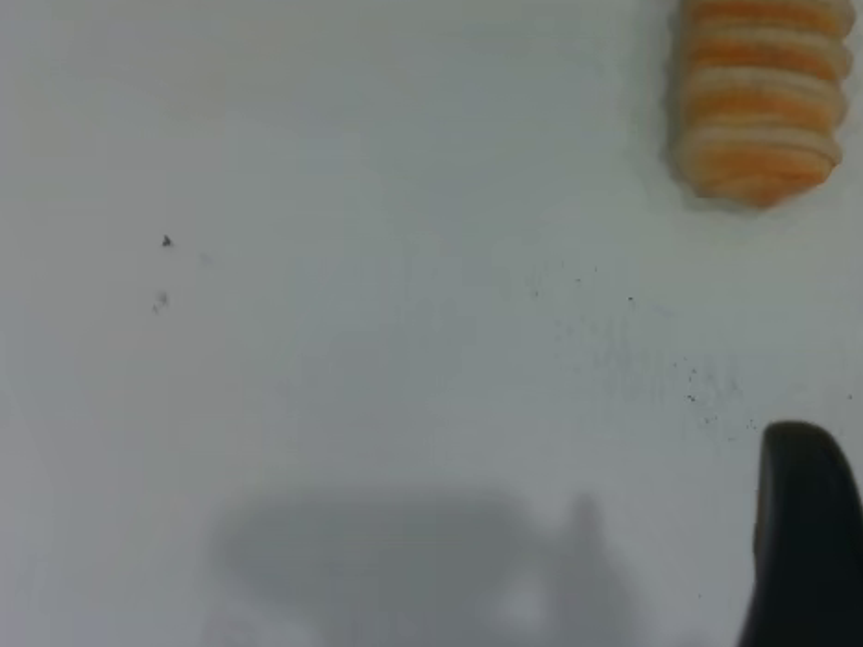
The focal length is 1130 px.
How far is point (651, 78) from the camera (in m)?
0.434
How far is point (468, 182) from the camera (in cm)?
41.3
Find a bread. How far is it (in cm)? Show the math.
Location: (765, 17)
Edge pixels: (679, 11), (852, 27)
Apparent span = √((852 - 679)² + (27 - 11)²) = 174 px
Physical span ≈ 6.4 cm
Distance from the camera = focal length × physical span / apparent span = 1130 × 6.4 / 174 = 41.6 cm
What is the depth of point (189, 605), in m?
0.364
